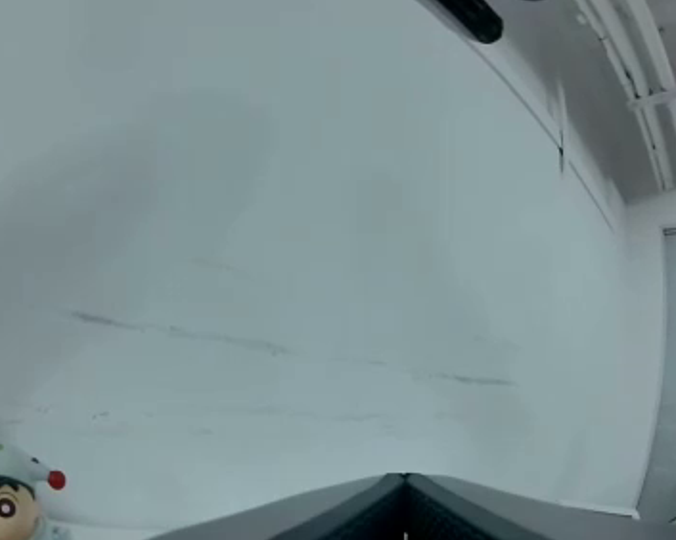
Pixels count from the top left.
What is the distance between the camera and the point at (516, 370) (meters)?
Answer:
The camera is separated from the point at (516, 370) by 0.744 meters.
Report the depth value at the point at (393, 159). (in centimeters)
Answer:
From where the picture was taken, the point at (393, 159) is about 61.0 centimeters away.
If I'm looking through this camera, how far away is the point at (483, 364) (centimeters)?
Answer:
From where the picture was taken, the point at (483, 364) is about 67.9 centimeters away.
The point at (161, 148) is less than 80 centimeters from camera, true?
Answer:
Yes.
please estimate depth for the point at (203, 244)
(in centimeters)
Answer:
The depth of the point at (203, 244) is 43.9 centimeters.
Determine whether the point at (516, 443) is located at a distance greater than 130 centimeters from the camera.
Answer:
No.
